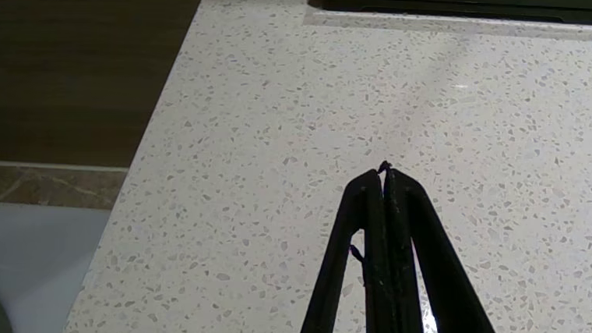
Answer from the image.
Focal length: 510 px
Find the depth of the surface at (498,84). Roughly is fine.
~34 centimeters
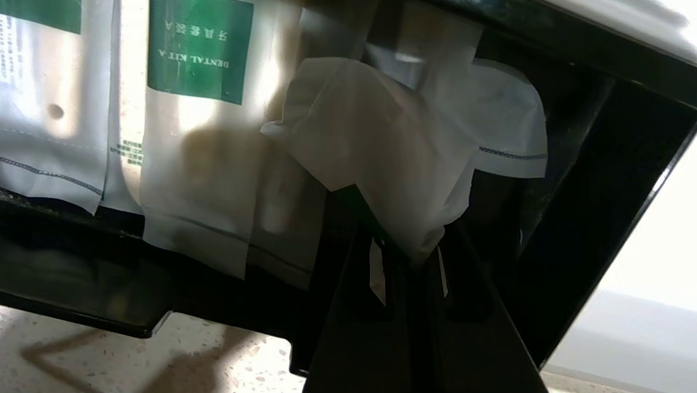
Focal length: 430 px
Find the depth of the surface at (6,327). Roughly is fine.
~20 centimeters
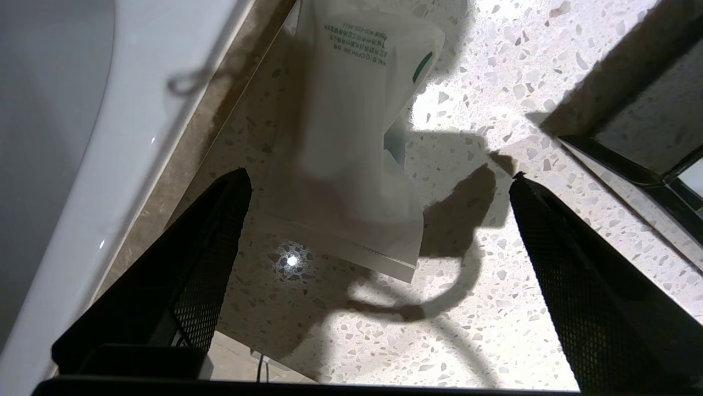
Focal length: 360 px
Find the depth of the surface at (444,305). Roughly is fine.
~17 centimeters
